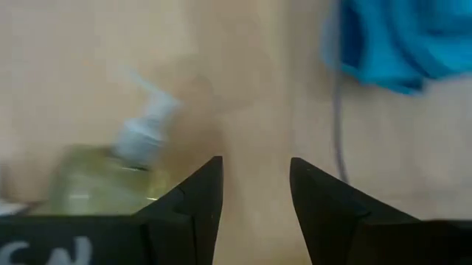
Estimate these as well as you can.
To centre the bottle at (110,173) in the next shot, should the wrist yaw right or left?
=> Left.
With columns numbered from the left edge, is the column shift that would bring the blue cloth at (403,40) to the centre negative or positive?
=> Negative.
